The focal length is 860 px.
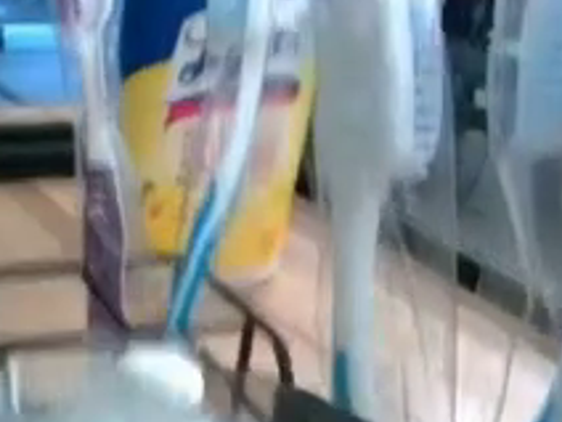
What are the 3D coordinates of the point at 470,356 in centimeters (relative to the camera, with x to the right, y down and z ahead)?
(9.0, 7.3, 45.4)

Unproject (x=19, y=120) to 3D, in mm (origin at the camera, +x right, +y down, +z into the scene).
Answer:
(-196, -70, 640)

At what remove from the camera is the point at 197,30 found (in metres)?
0.414

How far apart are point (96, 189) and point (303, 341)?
0.237m

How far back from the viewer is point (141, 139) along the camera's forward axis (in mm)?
440

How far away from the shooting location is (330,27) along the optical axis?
0.403 feet

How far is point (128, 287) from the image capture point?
225 millimetres

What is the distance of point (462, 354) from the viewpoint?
1.496ft

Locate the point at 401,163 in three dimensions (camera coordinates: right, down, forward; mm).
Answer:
(15, -6, 124)

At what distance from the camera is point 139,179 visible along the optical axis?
1.462 feet

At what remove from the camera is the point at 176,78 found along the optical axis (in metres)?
0.423

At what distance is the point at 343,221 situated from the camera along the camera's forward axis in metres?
0.128

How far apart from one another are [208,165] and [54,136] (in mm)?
426

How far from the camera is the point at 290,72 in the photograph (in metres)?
0.435
